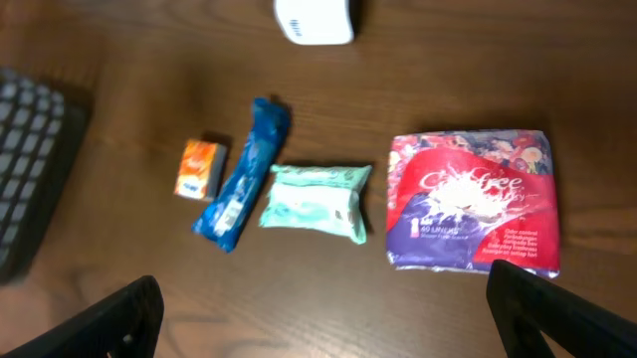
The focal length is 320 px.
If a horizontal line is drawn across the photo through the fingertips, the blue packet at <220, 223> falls above it.
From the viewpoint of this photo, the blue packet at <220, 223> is 38.9 cm away.
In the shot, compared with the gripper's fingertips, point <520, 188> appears higher.
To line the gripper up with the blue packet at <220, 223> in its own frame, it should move 11.6 cm left and 14.0 cm down.
